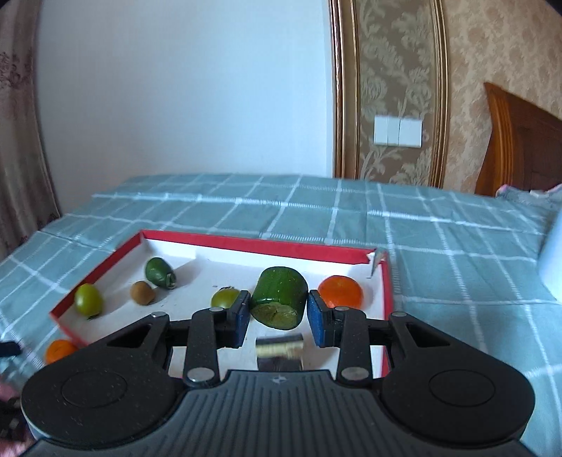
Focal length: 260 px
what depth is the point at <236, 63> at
about 71.2cm
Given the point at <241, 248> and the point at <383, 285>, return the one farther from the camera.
the point at <241, 248>
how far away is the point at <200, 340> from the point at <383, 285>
about 20.8cm
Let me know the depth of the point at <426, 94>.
about 66.8cm
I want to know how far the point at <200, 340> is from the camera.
about 7.2cm
